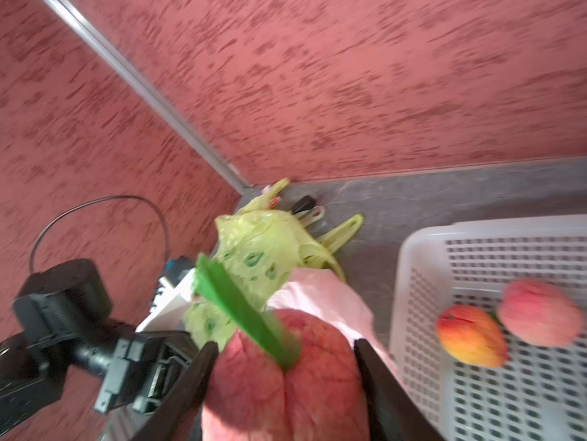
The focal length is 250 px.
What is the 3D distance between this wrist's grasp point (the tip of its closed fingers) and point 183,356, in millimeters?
205

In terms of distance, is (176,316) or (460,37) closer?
(176,316)

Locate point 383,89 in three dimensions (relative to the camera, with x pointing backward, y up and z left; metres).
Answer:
(-0.434, 0.212, -0.154)

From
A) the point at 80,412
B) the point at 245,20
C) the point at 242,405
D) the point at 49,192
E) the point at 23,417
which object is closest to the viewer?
the point at 242,405

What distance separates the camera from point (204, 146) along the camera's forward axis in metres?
0.821

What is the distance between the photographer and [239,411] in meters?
0.068

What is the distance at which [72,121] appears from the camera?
1.898 feet

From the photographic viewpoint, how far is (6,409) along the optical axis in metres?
0.226

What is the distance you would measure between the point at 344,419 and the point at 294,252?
0.452 meters

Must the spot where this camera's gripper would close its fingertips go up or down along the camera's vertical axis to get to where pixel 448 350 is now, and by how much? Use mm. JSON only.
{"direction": "down", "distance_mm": 99}

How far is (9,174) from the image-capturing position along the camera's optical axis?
1.652ft

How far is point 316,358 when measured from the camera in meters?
0.079

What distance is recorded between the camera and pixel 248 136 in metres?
0.710

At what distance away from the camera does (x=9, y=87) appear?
49.6cm

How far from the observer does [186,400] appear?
6.4 centimetres

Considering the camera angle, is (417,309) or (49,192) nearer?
(417,309)

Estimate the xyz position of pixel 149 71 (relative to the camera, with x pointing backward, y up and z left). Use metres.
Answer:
(-0.641, 0.376, 0.391)

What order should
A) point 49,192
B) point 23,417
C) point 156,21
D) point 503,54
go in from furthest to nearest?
point 49,192, point 156,21, point 503,54, point 23,417

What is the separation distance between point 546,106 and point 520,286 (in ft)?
0.823

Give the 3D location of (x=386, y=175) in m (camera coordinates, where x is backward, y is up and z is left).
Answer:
(-0.598, 0.100, -0.218)

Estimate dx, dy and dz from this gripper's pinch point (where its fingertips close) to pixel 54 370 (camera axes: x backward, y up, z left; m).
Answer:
(-0.157, -0.101, 0.252)

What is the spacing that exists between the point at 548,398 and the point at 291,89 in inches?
22.06

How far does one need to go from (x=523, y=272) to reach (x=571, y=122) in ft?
0.739

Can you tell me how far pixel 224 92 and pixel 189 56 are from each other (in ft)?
0.331

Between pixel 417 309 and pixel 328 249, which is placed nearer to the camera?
pixel 417 309

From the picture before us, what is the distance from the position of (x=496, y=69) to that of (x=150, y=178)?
2.639ft

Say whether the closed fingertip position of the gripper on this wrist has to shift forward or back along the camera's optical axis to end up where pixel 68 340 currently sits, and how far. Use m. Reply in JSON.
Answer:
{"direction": "forward", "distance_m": 0.171}
